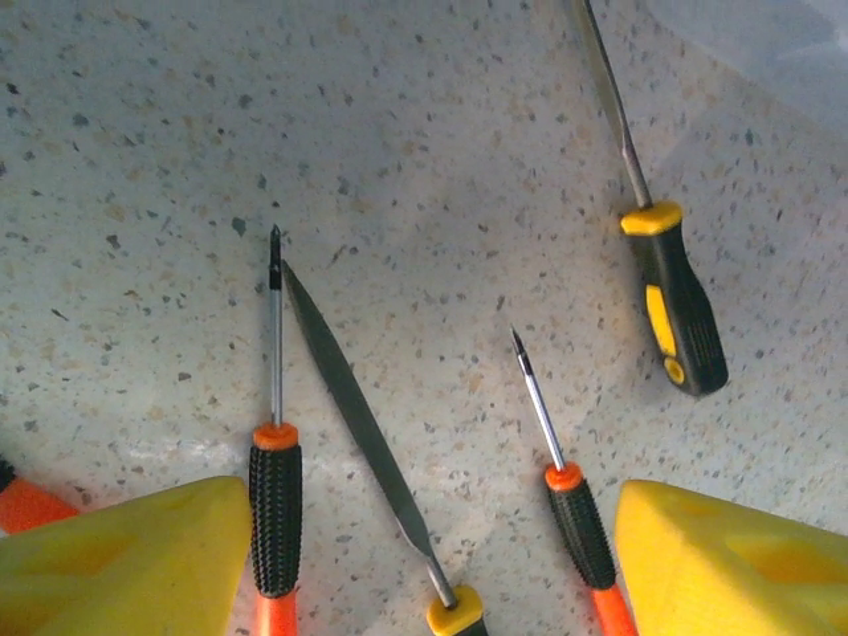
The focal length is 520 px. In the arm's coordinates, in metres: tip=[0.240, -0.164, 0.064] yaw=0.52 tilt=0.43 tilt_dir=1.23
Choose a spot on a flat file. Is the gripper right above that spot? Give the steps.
Flat file: pixel (351, 398)
Where the gripper would land: (370, 406)
Error right in the picture ≈ -0.005 m
Error up in the picture ≈ 0.003 m
Picture right, in the arm's axes = (cos(yaw), sin(yaw)) = (cos(0.52), sin(0.52)) = (0.868, 0.497)
Picture up, in the arm's axes = (-sin(yaw), cos(yaw)) = (-0.497, 0.868)
Move = error right × picture right + error up × picture up = -0.005 × (0.868, 0.497) + 0.003 × (-0.497, 0.868) = (-0.006, 0.000) m
Goal = tip + move = (0.240, -0.164) + (-0.006, 0.000) = (0.234, -0.164) m
Distance to move = √((-0.006)² + 0.000²) = 0.006 m
Lined up (within 0.02 m)? 0.006 < 0.02, so yes
